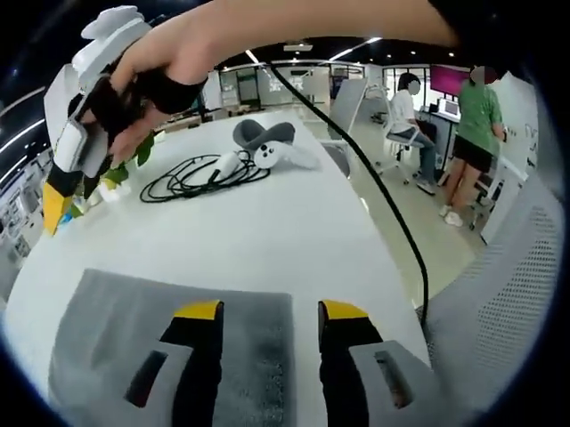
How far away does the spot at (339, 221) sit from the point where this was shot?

Around 242 millimetres

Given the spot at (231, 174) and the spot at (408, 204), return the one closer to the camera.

The spot at (231, 174)

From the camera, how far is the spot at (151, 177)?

Around 460 millimetres

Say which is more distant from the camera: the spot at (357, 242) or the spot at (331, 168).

The spot at (331, 168)

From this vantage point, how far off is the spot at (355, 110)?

Around 727 millimetres

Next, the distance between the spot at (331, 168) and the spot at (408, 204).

Around 1674 millimetres

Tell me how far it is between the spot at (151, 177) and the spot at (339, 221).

Around 519 millimetres

